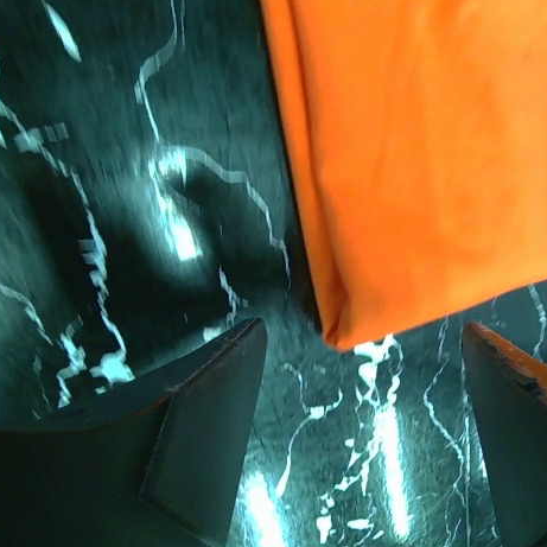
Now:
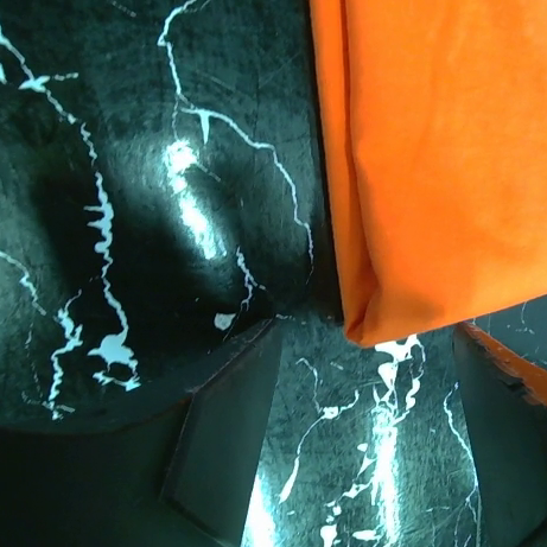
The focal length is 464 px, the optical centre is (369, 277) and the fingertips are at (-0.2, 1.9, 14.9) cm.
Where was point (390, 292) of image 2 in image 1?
[361, 299]
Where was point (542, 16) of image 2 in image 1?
[483, 40]
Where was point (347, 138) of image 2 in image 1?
[311, 163]
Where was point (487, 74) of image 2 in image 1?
[435, 96]
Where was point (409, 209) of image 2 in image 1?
[373, 224]
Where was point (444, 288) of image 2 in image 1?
[411, 293]
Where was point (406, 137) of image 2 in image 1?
[365, 158]
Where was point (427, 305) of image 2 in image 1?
[397, 309]
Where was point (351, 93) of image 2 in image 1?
[312, 123]
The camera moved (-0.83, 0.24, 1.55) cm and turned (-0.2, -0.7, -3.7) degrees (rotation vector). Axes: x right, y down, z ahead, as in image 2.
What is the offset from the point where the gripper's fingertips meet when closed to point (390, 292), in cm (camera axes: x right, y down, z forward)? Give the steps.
Same point in image 1: (361, 299)
Lens distortion: small
With the camera's turn undone = (361, 299) rotated by (0.2, 0.7, 3.7) degrees = (365, 297)
Shift in x = 365 - 390 = -25 px
Pixels from centre = 365 - 369 = -4 px
Depth = (focal length * move right - pixels from centre * move ahead) / shift = (464 * (-0.83) - (-4) * 1.55) / (-25) = (-385.12 - (-6.2)) / (-25) = -378.92 / (-25) = 15.2 cm
Right of the camera = (x - centre x) * depth / focal length = (390 - 369) * 15.2 / 464 = 0.7 cm
Down from the camera = (y - centre y) * depth / focal length = (292 - 277) * 15.2 / 464 = 0.5 cm
Offset = (right, down, depth) - fingertips = (0.7, 0.5, 15.2) - (-0.2, 1.9, 14.9) = (0.9, -1.4, 0.3) cm
Is that point where the fingertips would close? maybe
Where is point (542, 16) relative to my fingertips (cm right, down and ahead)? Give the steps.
Same point in image 1: (483, 40)
Lens distortion: small
With the camera's turn undone = (483, 40) rotated by (0.2, 0.7, 3.7) degrees = (504, 45)
Shift in x = 504 - 542 = -38 px
Pixels from centre = 504 - 369 = 135 px
Depth = (focal length * move right - pixels from centre * move ahead) / shift = (464 * (-0.83) - 135 * 1.55) / (-38) = (-385.12 - 209.25) / (-38) = -594.37 / (-38) = 15.6 cm
Right of the camera: about 5.9 cm
Down from the camera: about -8.9 cm
Offset = (right, down, depth) - fingertips = (5.9, -8.9, 15.6) - (-0.2, 1.9, 14.9) = (6.1, -10.8, 0.7) cm
Is that point where the fingertips would close? no
